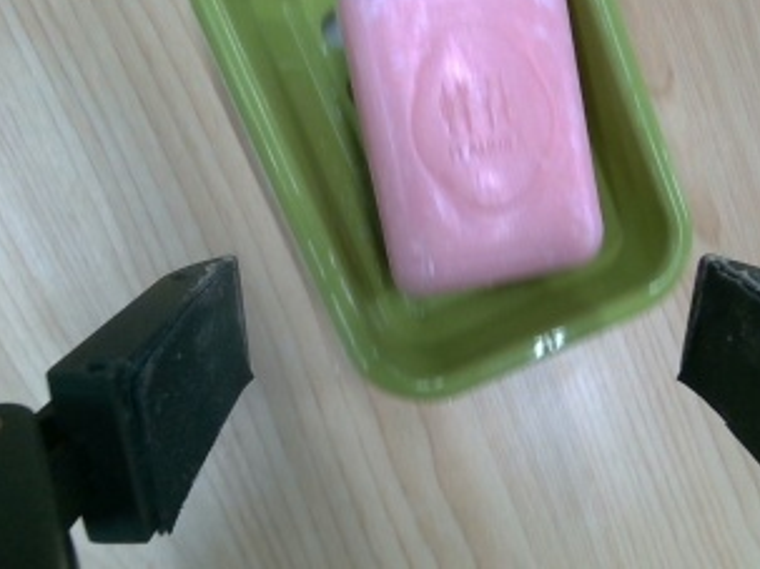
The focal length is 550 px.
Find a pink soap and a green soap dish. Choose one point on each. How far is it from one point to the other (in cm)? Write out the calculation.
Pink soap: pixel (457, 31), depth ≈ 11.3 cm
Green soap dish: pixel (435, 344), depth ≈ 13.5 cm
Offset in the image plane ≈ 6.8 cm
Depth offset = 13.5 - 11.3 = 2.2 cm
Straight-line distance = √(offset in the image plane² + depth offset²) = √(6.8² + 2.2²) = 7.1 cm
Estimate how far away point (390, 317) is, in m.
0.138
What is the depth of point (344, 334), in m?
0.125
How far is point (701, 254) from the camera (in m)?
0.175
